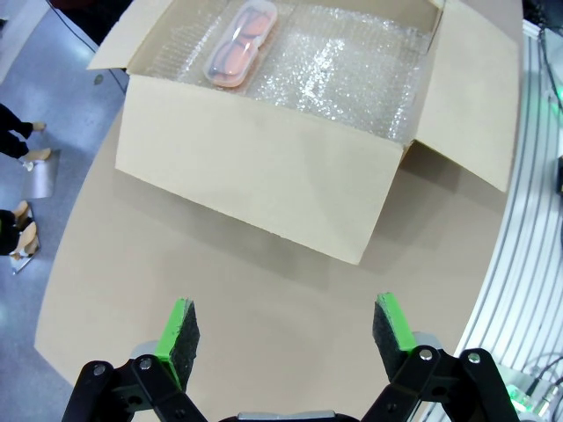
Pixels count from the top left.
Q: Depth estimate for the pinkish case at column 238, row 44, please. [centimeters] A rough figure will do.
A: Roughly 42 cm.
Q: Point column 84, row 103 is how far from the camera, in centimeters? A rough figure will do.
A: Roughly 169 cm.
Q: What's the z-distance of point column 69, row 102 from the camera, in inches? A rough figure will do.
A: Roughly 68 in.
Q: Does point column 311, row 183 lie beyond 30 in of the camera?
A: No.
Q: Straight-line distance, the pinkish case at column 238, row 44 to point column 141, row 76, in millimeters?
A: Roughly 153 mm.
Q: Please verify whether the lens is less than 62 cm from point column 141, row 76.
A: Yes.
